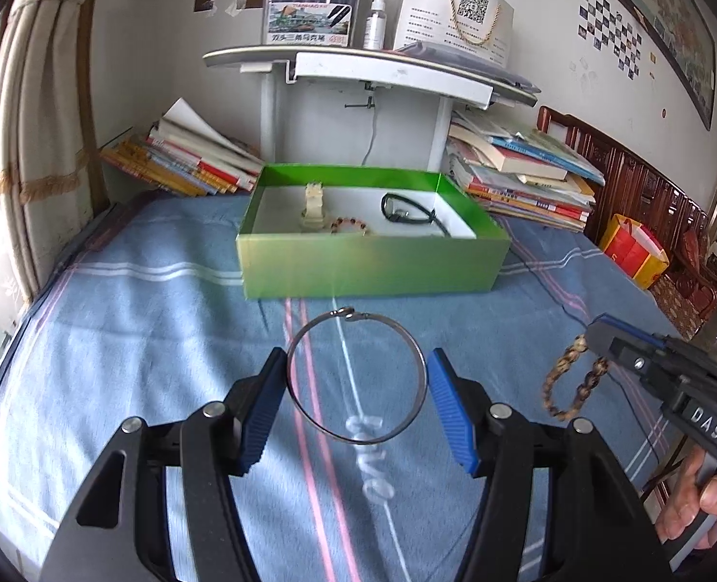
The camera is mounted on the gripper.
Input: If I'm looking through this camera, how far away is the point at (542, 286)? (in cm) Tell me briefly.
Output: 35.5 cm from the camera.
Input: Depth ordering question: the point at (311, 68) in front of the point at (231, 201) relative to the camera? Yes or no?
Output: yes
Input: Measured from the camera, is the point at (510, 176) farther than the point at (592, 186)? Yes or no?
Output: no
